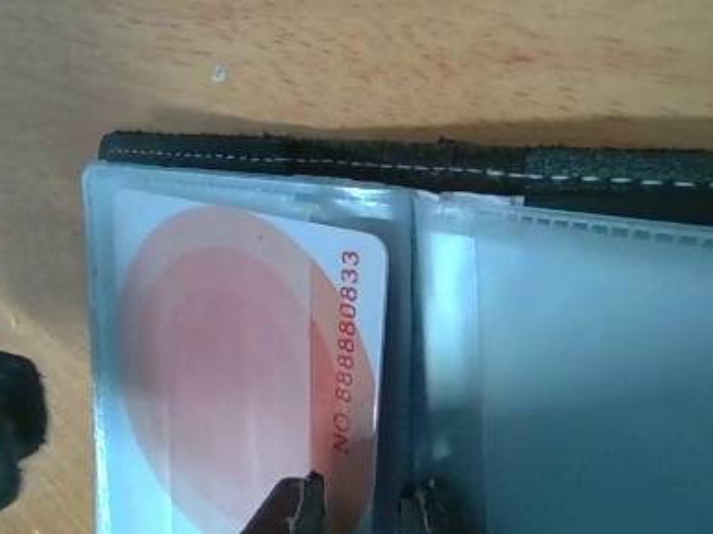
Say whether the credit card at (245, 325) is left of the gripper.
yes
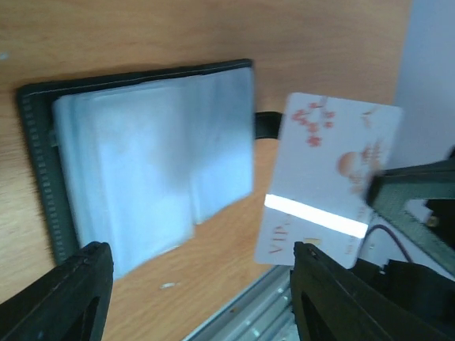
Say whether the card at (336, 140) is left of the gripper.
no
